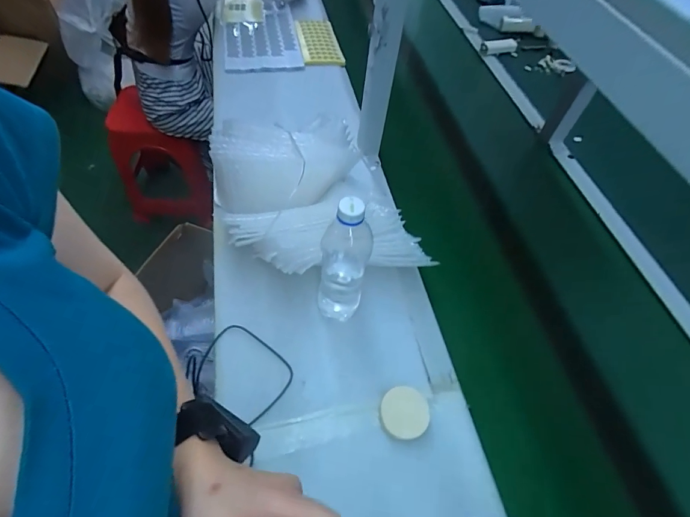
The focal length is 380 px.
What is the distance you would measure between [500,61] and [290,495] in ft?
4.016

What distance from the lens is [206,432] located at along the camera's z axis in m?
0.285

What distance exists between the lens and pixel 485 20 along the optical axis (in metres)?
1.187

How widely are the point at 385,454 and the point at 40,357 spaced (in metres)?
0.422

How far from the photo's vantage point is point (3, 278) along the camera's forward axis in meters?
0.153

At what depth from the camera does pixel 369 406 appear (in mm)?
513

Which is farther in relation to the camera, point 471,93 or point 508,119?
point 471,93

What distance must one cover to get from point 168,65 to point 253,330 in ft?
3.302

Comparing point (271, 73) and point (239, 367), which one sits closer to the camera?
point (239, 367)

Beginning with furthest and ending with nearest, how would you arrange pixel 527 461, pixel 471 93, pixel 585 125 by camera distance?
1. pixel 471 93
2. pixel 585 125
3. pixel 527 461

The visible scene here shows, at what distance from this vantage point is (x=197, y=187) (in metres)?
1.587

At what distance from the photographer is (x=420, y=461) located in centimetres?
46.5

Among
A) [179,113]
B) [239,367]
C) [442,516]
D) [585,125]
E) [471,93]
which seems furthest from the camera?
[179,113]

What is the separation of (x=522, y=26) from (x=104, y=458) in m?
1.449

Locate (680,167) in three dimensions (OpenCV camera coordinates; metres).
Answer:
(0.673, -0.183, 0.763)

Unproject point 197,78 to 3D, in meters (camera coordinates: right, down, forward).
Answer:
(-0.482, -0.589, 1.238)

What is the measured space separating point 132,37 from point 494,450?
4.811ft

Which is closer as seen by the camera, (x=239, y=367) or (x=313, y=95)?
(x=239, y=367)

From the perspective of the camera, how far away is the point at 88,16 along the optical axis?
1676mm

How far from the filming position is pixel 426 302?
59.7 cm

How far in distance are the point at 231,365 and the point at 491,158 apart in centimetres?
90.3

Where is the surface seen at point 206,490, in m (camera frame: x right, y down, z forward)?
(-0.092, 0.155, 0.252)

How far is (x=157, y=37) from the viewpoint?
109.0 centimetres
